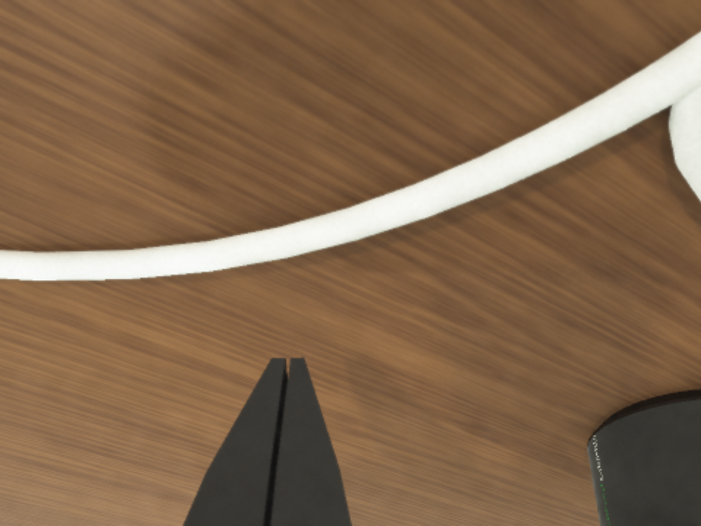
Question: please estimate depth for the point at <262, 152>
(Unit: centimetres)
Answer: about 11 cm

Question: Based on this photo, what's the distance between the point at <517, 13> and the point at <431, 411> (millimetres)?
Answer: about 134 mm

